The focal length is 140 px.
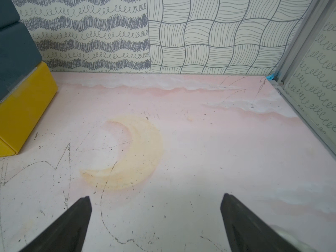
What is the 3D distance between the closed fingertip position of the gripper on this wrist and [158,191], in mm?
111

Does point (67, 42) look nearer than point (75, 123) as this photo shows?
No

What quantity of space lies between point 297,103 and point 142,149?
1.460 ft

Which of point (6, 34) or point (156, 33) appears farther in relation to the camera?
point (156, 33)

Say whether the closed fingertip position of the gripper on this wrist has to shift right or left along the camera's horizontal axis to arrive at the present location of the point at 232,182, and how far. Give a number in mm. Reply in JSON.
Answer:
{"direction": "right", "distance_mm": 100}

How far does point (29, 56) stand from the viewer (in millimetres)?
263

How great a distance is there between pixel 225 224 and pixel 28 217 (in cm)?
23.5

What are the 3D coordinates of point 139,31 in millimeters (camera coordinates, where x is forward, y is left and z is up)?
(392, 84, 251)

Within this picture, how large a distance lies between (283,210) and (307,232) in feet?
0.08

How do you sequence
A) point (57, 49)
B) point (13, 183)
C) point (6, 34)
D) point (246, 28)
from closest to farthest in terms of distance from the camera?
point (13, 183) → point (6, 34) → point (246, 28) → point (57, 49)

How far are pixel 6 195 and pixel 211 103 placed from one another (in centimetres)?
39.5

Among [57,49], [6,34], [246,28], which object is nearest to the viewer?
[6,34]

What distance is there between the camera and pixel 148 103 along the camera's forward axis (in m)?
0.34

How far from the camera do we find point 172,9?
360 millimetres

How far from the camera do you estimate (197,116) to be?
0.31 m

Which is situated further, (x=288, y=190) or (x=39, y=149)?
(x=39, y=149)

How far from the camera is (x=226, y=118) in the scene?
30.6 cm

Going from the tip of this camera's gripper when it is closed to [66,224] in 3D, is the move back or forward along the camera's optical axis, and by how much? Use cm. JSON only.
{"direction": "back", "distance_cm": 2.9}

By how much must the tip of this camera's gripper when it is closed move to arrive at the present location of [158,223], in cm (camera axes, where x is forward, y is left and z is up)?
(8.0, 0.4, -6.3)

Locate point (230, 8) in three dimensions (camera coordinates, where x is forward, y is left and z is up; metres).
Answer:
(0.361, -0.153, 0.272)

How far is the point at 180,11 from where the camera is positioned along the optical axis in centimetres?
36.3

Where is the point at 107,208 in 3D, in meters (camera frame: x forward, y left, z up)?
(0.182, 0.080, -0.102)

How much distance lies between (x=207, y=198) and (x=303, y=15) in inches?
18.68

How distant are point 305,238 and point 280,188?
0.171ft

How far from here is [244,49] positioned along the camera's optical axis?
424mm

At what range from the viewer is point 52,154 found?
23.0cm

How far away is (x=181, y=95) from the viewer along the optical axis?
35.8 centimetres
